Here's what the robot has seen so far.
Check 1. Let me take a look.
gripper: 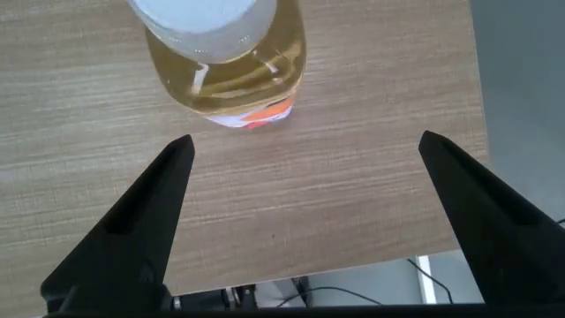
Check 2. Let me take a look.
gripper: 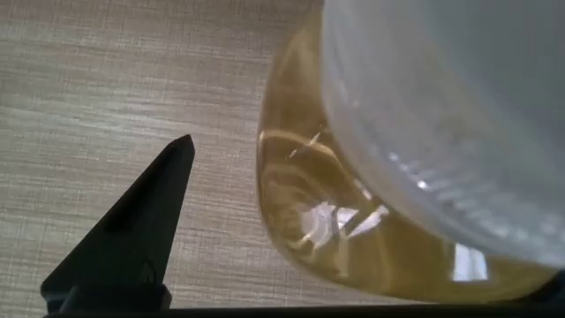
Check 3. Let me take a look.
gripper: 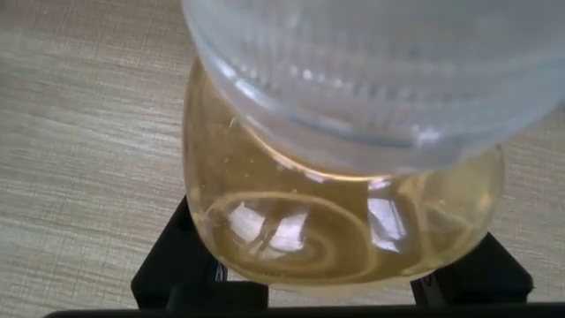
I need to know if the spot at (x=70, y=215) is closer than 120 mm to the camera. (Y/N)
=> N.
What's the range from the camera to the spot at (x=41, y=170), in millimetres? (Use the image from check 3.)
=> 192
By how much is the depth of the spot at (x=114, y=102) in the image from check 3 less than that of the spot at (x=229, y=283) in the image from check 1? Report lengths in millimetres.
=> 50
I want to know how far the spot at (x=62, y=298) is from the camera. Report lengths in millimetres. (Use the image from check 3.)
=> 176
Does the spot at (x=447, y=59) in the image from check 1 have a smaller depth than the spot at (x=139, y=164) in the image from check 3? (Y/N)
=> N.
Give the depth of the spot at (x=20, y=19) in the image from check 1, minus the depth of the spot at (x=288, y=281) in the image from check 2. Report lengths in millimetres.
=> 59
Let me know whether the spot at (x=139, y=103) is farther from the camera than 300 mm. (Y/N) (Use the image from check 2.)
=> N.
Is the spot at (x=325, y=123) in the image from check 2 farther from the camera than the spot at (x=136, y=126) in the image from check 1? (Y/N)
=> N.
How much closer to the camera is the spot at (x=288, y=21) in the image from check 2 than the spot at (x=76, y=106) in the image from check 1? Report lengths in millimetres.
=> 35
